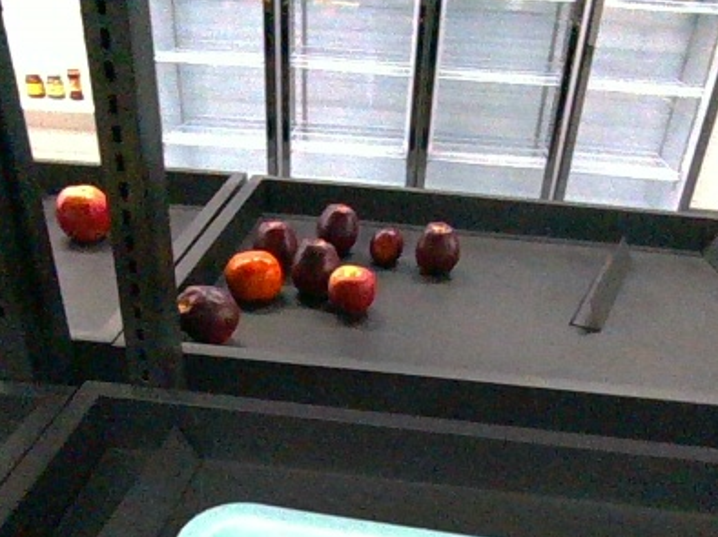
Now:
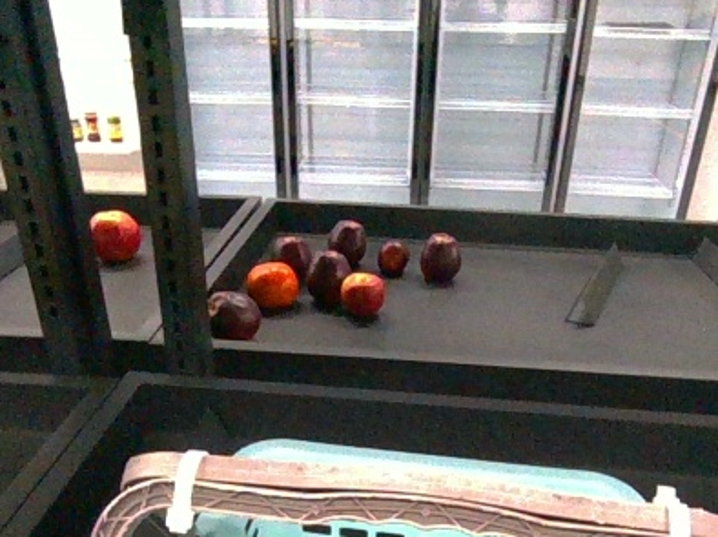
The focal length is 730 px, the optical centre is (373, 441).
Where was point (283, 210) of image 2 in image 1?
[270, 188]
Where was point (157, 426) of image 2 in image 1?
[116, 445]
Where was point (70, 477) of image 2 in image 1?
[8, 514]
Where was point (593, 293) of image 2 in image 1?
[600, 294]
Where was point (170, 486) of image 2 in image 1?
out of view
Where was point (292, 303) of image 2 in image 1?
[275, 295]
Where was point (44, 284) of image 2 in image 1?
out of view
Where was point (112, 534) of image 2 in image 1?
out of view
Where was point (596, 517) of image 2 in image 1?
out of view
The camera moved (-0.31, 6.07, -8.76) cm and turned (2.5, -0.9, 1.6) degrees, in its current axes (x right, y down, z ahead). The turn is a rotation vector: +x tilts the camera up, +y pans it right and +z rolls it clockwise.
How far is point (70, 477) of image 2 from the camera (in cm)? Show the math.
In image 1: (8, 514)
Lens distortion: small
Without the rotation = (8, 514) rotated by (-2.5, 0.9, -1.6) degrees = (23, 556)
Shift in y = 556 − 477 = 79 px
Pixels from centre = 556 − 441 = 115 px
Depth = (focal length × move down − pixels from centre × move ahead) / shift = (730 × 6.07 − 115 × (-8.76)) / 79 = (4431.1 − (-1007.4)) / 79 = 5438.5 / 79 = 68.8 cm
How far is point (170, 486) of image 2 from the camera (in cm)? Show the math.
In image 1: out of view, so can't triangulate
Depth by eye ≈ 30.9 cm
